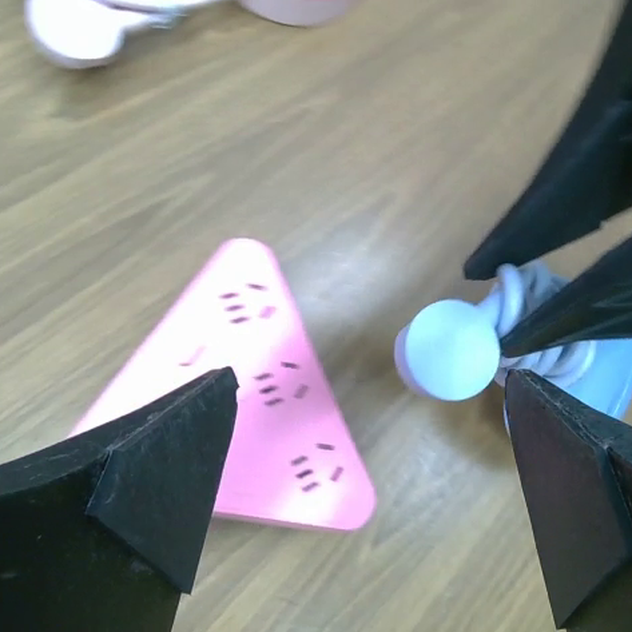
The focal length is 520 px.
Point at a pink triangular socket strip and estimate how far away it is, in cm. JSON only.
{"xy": [294, 468], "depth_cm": 23.5}
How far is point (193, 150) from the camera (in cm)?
29.2
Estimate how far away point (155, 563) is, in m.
0.100
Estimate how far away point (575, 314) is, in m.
0.177
